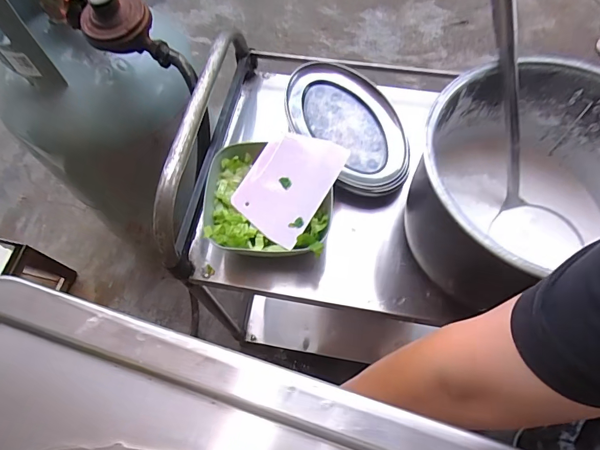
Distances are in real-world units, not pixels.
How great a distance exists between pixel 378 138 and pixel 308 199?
147mm

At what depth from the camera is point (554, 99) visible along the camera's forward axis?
412 mm

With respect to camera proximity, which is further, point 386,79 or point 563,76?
point 386,79

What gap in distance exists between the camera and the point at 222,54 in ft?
1.52

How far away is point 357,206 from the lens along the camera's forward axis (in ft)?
1.61

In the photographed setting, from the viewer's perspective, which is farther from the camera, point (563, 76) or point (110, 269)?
point (110, 269)

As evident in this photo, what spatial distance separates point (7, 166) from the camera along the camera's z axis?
1.15m

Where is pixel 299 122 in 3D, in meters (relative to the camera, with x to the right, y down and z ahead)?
(0.000, -0.135, 0.517)

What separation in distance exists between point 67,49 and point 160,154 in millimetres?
191

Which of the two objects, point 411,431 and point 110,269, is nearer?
point 411,431

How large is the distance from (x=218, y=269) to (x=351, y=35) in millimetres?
1131

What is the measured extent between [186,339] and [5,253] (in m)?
0.78

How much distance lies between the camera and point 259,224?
17.12 inches

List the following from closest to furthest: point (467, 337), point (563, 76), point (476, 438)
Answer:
1. point (476, 438)
2. point (467, 337)
3. point (563, 76)

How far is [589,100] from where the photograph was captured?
395 mm

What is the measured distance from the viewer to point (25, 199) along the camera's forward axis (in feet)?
3.55

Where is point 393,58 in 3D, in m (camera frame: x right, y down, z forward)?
(0.319, -0.571, 1.343)

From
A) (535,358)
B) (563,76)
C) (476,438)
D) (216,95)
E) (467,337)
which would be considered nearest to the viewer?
(476,438)

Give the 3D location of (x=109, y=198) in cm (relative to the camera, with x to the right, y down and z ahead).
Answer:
(-34.5, -4.8, 71.2)

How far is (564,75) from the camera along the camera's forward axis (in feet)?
1.27

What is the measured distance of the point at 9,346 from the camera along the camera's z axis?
0.23 meters

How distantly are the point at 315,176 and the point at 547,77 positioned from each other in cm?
25.4

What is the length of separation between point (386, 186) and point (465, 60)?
1072 mm
